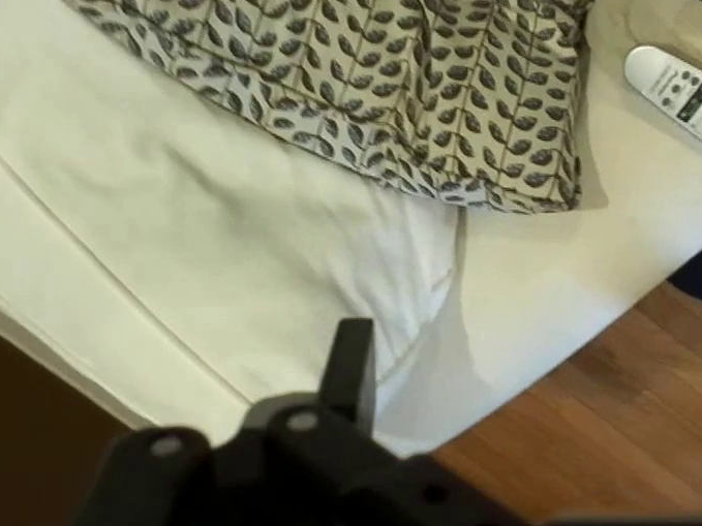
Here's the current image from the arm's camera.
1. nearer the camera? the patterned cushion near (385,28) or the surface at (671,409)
the patterned cushion near (385,28)
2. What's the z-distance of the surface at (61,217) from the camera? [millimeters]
627 mm
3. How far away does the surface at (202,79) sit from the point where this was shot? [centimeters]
64.4 cm
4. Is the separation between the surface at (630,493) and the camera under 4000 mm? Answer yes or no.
yes
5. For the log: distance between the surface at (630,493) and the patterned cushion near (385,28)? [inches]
53.8 in
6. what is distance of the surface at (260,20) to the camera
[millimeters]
633 mm
